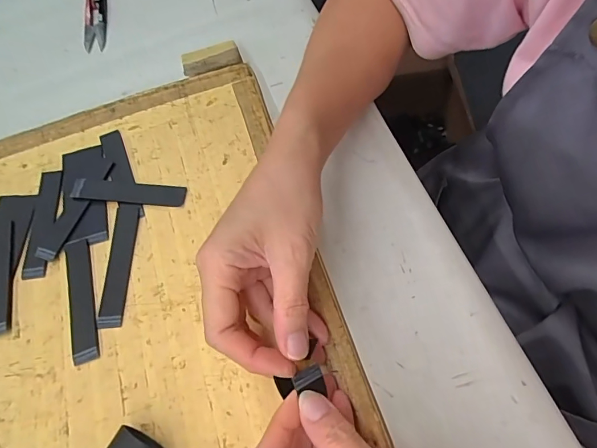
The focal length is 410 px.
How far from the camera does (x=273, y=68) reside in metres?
0.397

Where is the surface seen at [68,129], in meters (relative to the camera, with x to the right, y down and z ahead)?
(-0.205, -0.084, 0.378)

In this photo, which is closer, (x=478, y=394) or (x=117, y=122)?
(x=478, y=394)

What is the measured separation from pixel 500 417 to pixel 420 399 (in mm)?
48

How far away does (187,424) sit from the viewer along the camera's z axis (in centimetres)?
26.1

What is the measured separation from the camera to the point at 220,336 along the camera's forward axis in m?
0.224

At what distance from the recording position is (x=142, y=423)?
0.869ft

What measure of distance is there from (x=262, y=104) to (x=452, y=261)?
20.7 cm

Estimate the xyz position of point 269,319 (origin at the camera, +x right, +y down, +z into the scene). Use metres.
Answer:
(-0.018, 0.061, 0.265)

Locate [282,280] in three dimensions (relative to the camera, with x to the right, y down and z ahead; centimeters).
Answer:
(-0.9, 3.2, 23.2)

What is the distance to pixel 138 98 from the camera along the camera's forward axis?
0.382 meters

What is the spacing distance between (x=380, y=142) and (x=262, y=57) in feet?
0.503

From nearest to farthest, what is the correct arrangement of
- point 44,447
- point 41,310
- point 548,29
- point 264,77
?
point 548,29, point 44,447, point 41,310, point 264,77

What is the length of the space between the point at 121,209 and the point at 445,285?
0.834 ft

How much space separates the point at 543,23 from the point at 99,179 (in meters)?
0.335

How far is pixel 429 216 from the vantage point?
311 millimetres

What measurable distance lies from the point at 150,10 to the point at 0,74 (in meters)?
0.165

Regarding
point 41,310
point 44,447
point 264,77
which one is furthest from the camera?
point 264,77

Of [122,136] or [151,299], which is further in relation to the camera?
[122,136]

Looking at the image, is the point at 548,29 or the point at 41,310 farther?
the point at 41,310

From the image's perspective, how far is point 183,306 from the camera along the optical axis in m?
0.295

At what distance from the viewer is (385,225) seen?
31.4 cm

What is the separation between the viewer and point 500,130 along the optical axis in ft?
0.888
